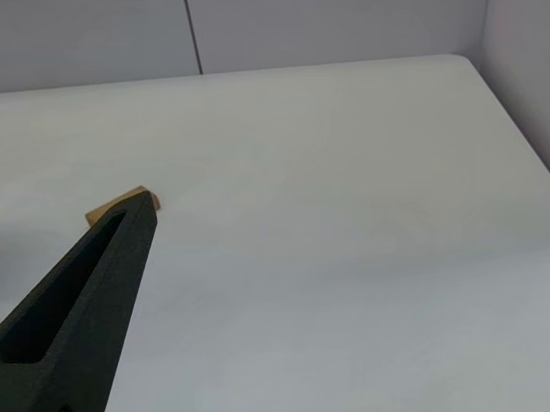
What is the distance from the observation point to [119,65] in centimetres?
71.1

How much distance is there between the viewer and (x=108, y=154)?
561mm

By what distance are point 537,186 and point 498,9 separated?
0.28 meters

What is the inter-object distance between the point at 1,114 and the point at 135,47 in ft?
0.63

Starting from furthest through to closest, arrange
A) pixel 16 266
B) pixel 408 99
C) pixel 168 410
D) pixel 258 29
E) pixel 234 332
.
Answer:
pixel 258 29
pixel 408 99
pixel 16 266
pixel 234 332
pixel 168 410

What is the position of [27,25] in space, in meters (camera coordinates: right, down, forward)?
(-0.318, -0.233, 0.684)

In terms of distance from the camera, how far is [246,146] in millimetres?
542

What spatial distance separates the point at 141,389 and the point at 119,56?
1.703 feet

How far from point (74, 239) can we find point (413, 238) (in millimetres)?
286

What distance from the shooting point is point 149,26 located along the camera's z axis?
67.8 cm

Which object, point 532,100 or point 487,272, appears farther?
point 532,100

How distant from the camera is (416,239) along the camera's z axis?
0.39 meters

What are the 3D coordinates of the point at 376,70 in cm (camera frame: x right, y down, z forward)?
(13.5, -17.9, 66.8)

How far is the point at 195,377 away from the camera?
0.31 metres

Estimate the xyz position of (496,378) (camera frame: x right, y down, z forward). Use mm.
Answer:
(130, 101, 285)

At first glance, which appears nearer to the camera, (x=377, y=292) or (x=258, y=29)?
(x=377, y=292)

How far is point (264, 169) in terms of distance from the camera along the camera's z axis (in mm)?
503

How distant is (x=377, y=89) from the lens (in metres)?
0.62

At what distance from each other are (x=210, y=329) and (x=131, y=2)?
1.589 feet

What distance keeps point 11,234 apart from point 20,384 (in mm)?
437

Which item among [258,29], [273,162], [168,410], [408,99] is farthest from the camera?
[258,29]

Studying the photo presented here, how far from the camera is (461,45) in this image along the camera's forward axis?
67.7 centimetres
